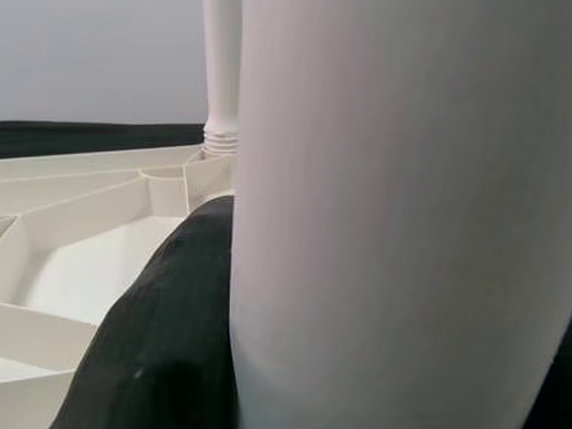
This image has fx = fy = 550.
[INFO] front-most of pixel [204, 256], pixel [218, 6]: pixel [204, 256]
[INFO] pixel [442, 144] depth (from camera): 53 mm
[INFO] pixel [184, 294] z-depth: 62 mm
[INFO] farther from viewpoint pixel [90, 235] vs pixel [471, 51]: pixel [90, 235]
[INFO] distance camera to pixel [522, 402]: 59 mm
